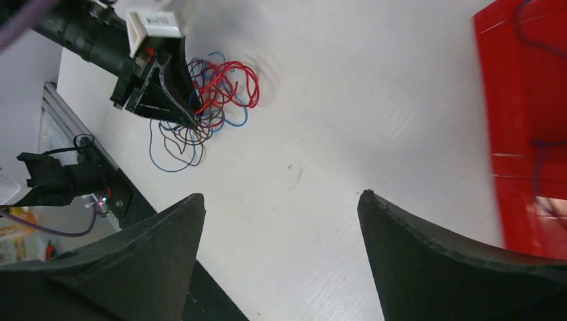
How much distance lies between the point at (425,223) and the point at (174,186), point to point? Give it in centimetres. 43.2 cm
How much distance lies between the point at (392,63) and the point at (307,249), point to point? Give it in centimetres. 22.4 cm
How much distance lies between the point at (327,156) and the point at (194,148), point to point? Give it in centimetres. 21.4 cm
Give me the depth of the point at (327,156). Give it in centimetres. 31.6 cm
